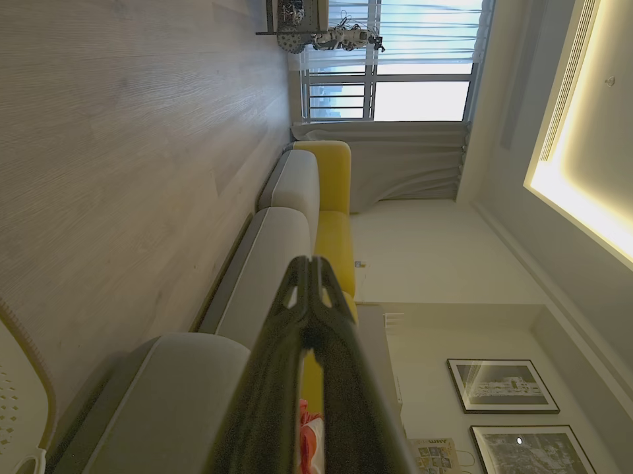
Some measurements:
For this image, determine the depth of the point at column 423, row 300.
258.9 cm
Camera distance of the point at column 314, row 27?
278.4 cm
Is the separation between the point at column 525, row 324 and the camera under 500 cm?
Yes
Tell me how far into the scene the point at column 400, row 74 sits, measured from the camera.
356.1 cm
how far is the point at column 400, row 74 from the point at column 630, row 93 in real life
206.7 cm
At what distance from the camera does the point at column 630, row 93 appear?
227.1 cm
